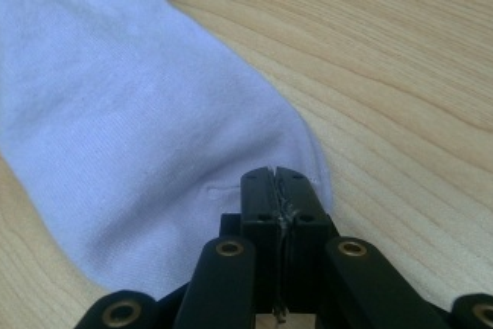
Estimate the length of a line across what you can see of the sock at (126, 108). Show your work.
Real size ~ 8.6 cm
Edge pixels: (28, 191), (212, 38)
Apparent size = sqrt((212 - 28)**2 + (191 - 38)**2) = 239 px
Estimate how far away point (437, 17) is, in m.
0.143
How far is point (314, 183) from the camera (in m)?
0.112
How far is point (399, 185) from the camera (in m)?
0.115
